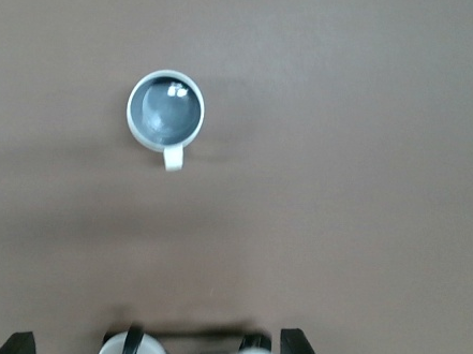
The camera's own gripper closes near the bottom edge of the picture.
I'd like to know the vertical offset, gripper frame, from my fingers' line to the cup at (x=165, y=109).
A. 11.3cm up
B. 11.3cm down
Answer: A. 11.3cm up
